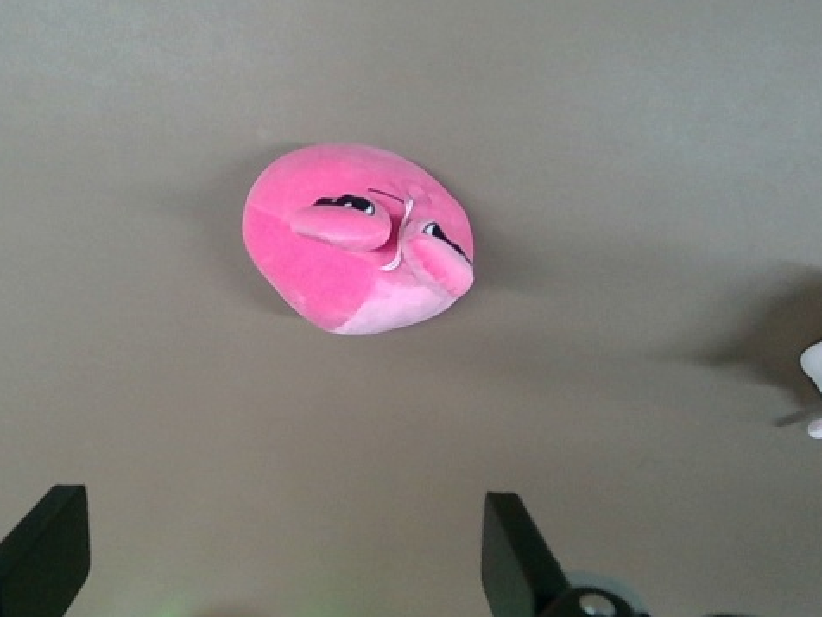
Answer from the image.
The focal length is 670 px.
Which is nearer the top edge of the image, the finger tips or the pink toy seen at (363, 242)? The pink toy seen at (363, 242)
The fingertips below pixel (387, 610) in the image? No
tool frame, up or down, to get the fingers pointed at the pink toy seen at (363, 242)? Up
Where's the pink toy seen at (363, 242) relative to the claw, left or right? Right
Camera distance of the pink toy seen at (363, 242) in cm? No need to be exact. Roughly 42 cm
